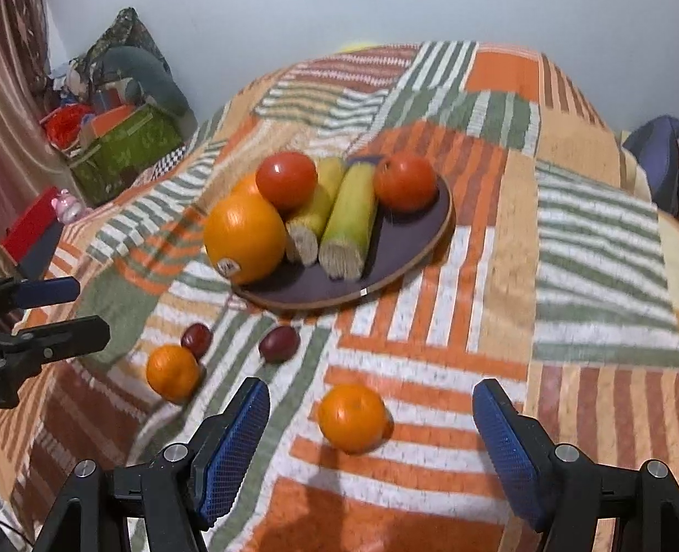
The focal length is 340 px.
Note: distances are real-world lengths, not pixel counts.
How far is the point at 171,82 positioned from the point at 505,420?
1738 millimetres

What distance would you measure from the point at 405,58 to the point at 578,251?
1.584 ft

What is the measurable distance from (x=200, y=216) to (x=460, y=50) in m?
0.527

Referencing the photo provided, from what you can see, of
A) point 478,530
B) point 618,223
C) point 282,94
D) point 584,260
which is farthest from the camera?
point 282,94

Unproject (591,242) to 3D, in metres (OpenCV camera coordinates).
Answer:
(0.188, -0.029, 0.205)

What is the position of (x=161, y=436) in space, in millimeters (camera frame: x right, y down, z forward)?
(-115, 98, 177)

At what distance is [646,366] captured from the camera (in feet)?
0.438

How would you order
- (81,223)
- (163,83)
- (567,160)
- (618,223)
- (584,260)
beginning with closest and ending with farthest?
1. (584,260)
2. (618,223)
3. (567,160)
4. (81,223)
5. (163,83)

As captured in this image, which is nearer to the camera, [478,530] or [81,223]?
[478,530]

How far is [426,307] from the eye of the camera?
0.681ft

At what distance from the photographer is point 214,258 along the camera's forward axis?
0.234m

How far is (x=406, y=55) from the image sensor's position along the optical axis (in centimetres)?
51.0

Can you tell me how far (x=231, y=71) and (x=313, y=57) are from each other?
38.9 centimetres

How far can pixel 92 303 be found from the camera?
0.280 metres

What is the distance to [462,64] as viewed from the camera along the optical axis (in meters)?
0.466

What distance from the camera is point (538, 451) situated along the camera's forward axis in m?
0.065

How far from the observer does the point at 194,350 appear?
0.222 m

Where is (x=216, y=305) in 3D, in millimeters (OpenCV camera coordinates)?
(-100, 22, 262)

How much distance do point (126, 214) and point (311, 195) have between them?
0.313 m

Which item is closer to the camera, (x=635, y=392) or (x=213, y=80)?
(x=635, y=392)

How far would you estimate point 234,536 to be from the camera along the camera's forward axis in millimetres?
128

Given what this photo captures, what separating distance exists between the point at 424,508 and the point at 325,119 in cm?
47.4

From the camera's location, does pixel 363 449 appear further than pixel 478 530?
Yes
